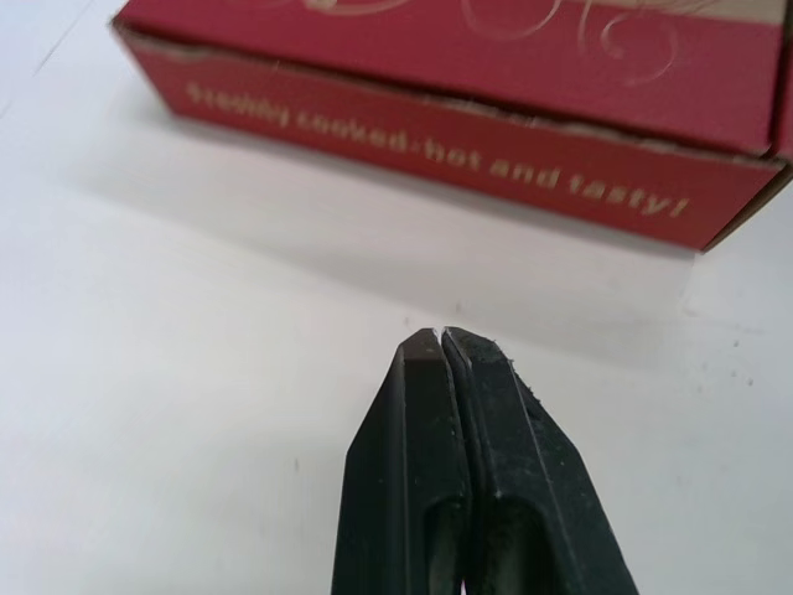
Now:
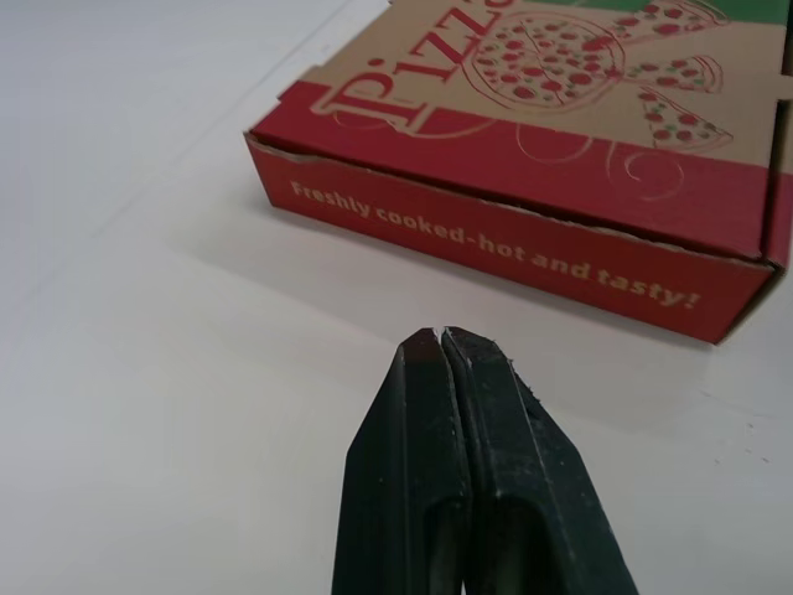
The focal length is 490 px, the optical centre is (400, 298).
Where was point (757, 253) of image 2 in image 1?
[764, 147]
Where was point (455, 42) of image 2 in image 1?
out of view
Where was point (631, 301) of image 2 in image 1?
[607, 209]
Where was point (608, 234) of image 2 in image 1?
[583, 135]
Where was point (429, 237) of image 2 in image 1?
[363, 146]
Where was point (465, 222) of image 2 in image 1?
[406, 127]
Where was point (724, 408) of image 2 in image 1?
[708, 326]
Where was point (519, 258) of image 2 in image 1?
[475, 167]
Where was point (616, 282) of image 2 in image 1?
[591, 189]
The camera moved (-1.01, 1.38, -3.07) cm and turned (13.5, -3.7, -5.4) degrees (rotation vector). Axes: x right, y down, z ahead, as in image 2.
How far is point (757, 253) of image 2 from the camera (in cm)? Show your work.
Match in image 1: (764, 147)
Lens distortion: small
With the camera's turn undone = (764, 147) rotated by (-13.5, 3.7, 5.4) degrees = (809, 299)
Disparity in x = 809 - 757 = 52 px
Pixels from centre = 809 - 400 = 409 px
Depth = (focal length * move right - pixels from centre * move ahead) / disparity = (490 * (-1.01) - 409 * (-3.07)) / 52 = (-494.9 - (-1255.63)) / 52 = 760.73 / 52 = 14.6 cm
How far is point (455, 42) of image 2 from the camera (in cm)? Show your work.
Match in image 1: out of view, so can't triangulate
Depth by eye ~ 25.9 cm
